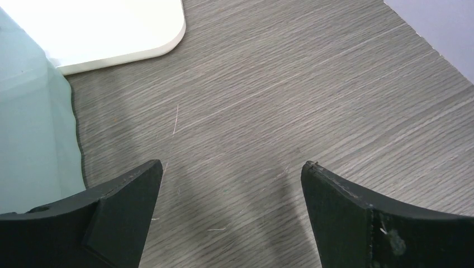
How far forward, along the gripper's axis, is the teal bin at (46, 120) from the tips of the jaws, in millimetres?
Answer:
about 49 millimetres
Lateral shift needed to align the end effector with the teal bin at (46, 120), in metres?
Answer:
0.144 metres to the left
